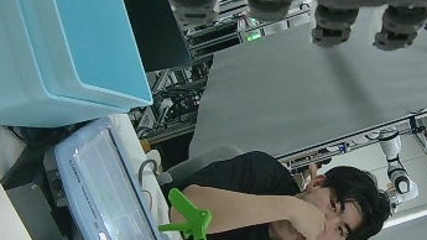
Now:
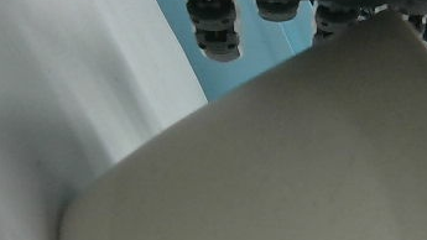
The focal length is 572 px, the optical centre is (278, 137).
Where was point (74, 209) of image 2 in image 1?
out of view
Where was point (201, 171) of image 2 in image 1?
out of view
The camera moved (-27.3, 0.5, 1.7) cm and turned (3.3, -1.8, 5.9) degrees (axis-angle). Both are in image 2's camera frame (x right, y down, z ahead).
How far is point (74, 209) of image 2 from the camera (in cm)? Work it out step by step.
Match in image 1: out of view, so can't triangulate
Depth by eye ~ 12.3 cm
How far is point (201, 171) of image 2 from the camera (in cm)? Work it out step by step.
Match in image 1: out of view, so can't triangulate
Depth by eye ~ 10.9 cm
